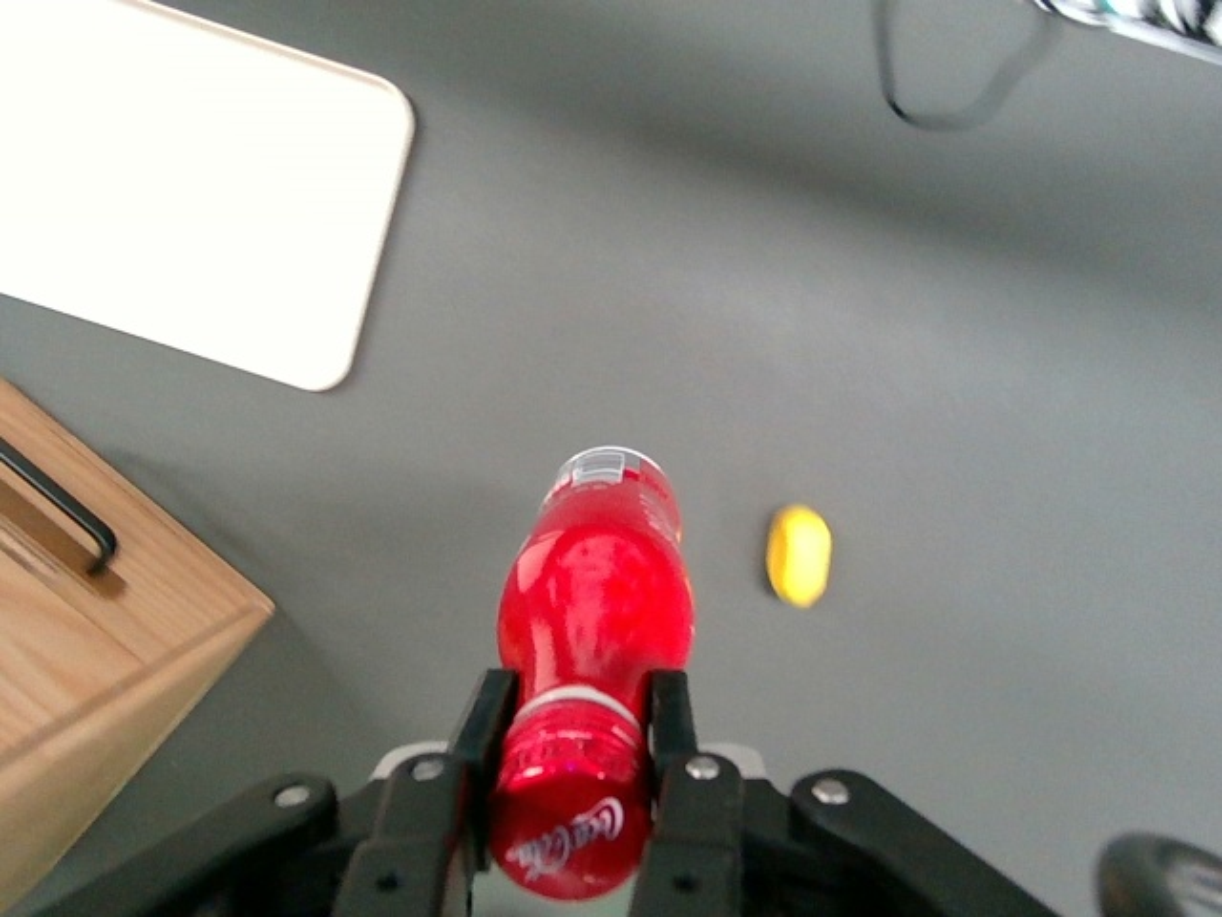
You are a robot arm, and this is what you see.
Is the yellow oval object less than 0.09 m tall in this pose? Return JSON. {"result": true}
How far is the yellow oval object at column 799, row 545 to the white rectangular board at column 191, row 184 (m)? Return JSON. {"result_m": 0.602}
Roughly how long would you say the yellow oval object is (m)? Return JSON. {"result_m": 0.088}
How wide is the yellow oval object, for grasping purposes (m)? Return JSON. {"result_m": 0.052}
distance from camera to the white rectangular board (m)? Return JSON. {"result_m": 0.622}
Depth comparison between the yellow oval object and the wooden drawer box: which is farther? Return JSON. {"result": "yellow oval object"}
